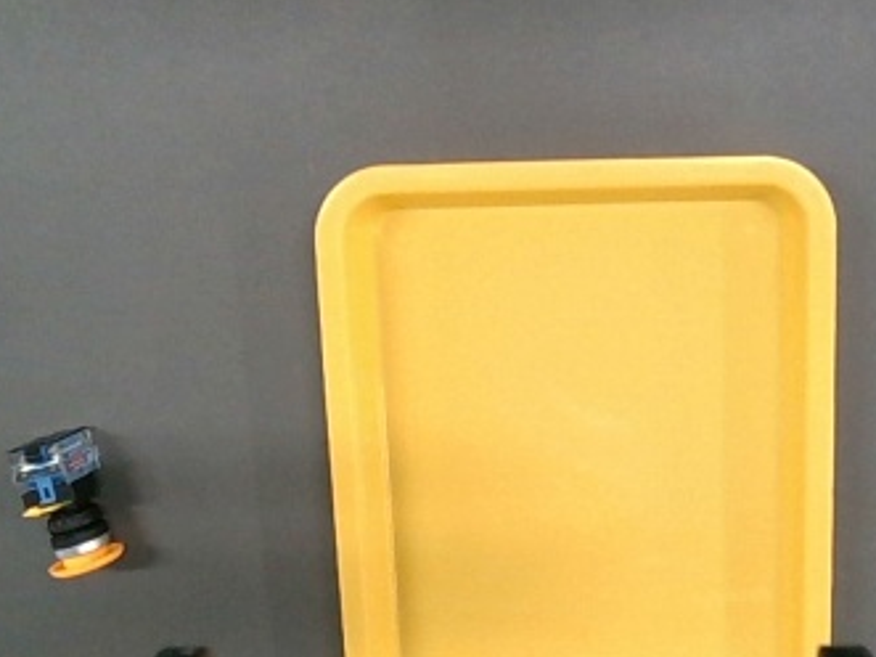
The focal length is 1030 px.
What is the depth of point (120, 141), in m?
0.55
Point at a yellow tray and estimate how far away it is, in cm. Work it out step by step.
Position in the image: (583, 372)
Edge pixels: (332, 468), (832, 458)
Apparent span = √((832 - 332)² + (468 - 458)²) = 500 px
Actual span ≈ 26.8 cm
Depth = focal length · actual span / apparent span = 1030 · 26.8 / 500 = 55.2 cm
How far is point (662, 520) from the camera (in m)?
0.58
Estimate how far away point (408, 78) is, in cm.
54.4
